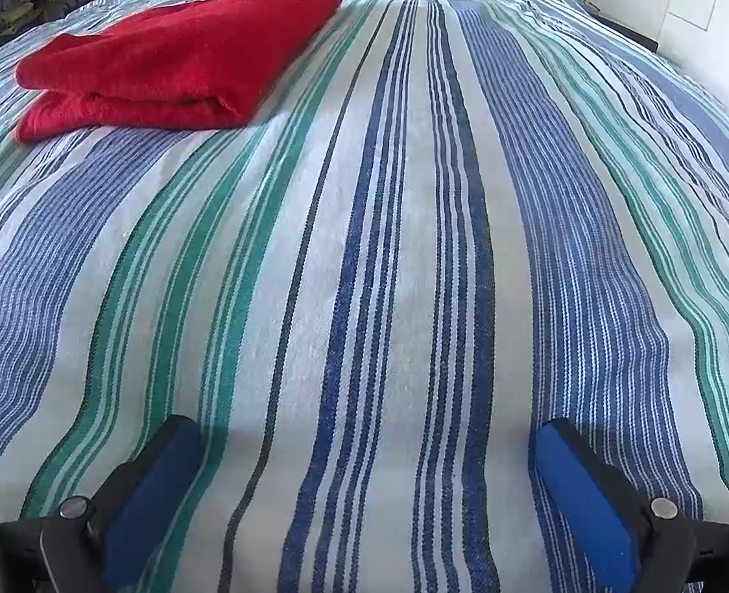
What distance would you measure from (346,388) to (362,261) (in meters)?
0.038

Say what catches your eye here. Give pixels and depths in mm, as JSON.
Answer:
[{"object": "bedspread", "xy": [427, 251], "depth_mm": 119}]

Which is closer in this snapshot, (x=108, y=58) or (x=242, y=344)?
(x=242, y=344)

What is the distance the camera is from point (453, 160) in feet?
0.490

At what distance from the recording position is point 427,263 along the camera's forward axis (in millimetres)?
117

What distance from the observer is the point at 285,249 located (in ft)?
0.377

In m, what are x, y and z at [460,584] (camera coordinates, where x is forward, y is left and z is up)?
(0.069, -0.021, -0.063)

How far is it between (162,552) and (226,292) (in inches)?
2.76

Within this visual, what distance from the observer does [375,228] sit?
0.401 feet

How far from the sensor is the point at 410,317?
10.6cm

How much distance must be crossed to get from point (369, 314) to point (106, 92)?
19.4 cm

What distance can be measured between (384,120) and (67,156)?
164mm

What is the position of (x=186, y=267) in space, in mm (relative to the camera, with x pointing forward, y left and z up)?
(109, 52, 9)

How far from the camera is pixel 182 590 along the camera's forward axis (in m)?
0.063

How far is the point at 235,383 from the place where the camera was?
0.094 metres

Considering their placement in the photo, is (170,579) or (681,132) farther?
(681,132)

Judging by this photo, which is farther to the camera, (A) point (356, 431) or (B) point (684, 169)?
(B) point (684, 169)

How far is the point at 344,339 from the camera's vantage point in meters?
0.101
